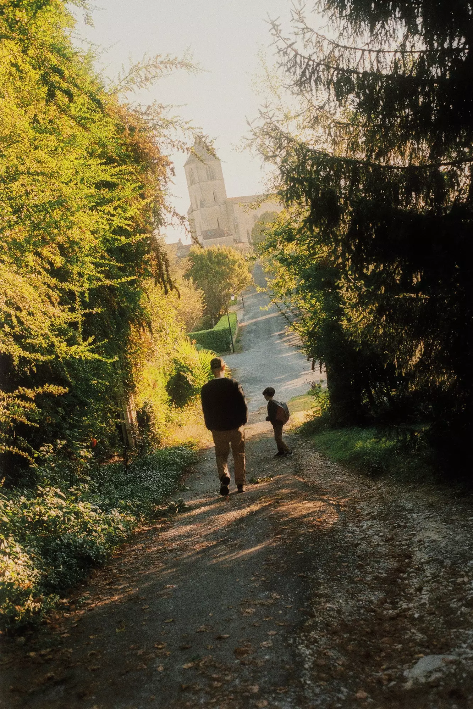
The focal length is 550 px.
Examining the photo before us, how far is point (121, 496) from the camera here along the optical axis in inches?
325

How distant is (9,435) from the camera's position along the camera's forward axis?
7453 millimetres

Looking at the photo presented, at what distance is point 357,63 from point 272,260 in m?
10.1

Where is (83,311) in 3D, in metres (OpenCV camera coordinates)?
(-2.05, -0.57, 7.43)

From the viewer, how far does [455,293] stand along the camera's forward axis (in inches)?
237

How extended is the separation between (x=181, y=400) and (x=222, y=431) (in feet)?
49.8

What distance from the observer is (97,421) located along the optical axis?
9250 millimetres

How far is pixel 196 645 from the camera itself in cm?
372

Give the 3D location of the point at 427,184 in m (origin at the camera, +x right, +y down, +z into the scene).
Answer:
(2.18, -1.93, 6.30)

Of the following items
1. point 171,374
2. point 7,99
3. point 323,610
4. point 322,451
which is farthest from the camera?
point 171,374

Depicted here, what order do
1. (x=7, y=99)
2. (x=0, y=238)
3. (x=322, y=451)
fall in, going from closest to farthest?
1. (x=0, y=238)
2. (x=7, y=99)
3. (x=322, y=451)

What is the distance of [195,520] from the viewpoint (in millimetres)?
7234

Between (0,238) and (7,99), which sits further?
(7,99)

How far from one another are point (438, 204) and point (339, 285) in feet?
15.5

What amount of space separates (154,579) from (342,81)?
588 centimetres

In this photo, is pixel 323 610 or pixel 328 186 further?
pixel 328 186

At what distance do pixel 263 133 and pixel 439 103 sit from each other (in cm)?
203

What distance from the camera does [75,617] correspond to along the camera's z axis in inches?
178

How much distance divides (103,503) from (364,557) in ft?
12.2

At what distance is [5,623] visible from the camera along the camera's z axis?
413 centimetres

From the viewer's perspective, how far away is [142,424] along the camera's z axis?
1452 cm

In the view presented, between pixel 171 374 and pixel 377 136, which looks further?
pixel 171 374

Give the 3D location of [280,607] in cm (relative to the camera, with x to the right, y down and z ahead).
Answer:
(32, 185, 405)
